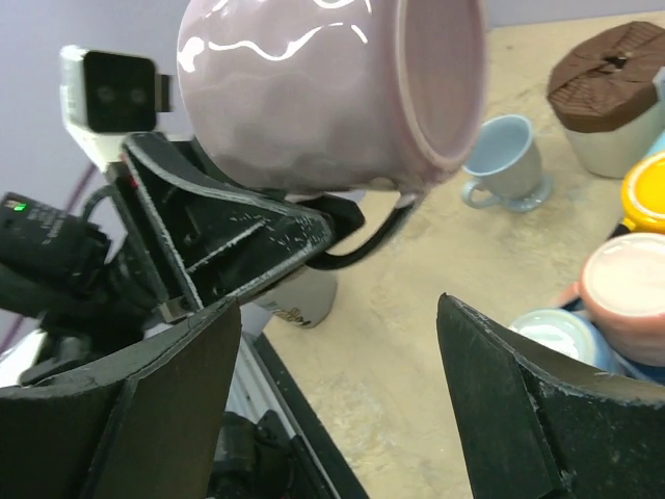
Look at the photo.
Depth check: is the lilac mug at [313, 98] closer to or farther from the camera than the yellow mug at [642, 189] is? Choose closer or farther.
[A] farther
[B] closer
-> B
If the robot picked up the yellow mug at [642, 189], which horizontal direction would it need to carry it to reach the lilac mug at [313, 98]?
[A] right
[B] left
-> B
